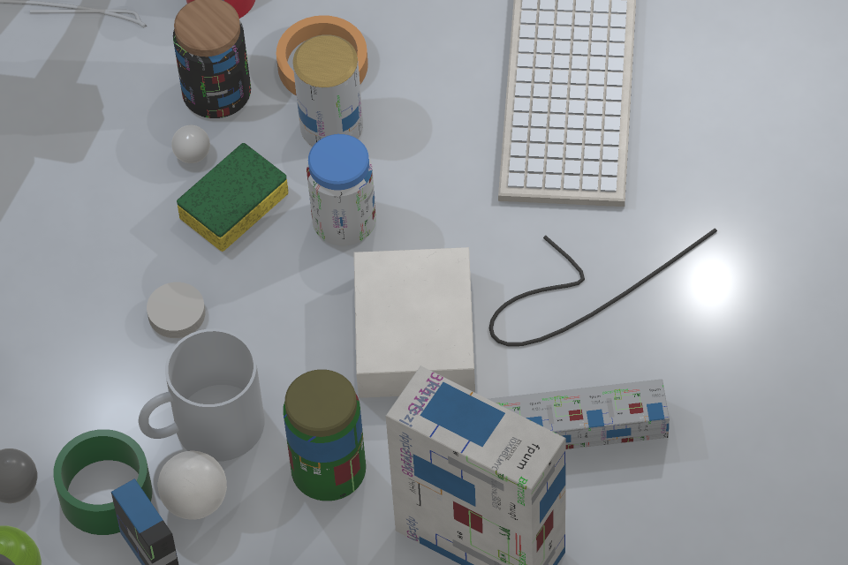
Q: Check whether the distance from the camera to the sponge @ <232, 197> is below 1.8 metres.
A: no
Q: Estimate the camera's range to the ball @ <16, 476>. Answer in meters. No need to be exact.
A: 3.3 metres
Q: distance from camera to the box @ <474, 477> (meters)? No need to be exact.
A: 3.1 metres
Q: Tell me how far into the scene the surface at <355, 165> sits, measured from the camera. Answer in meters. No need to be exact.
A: 3.4 metres
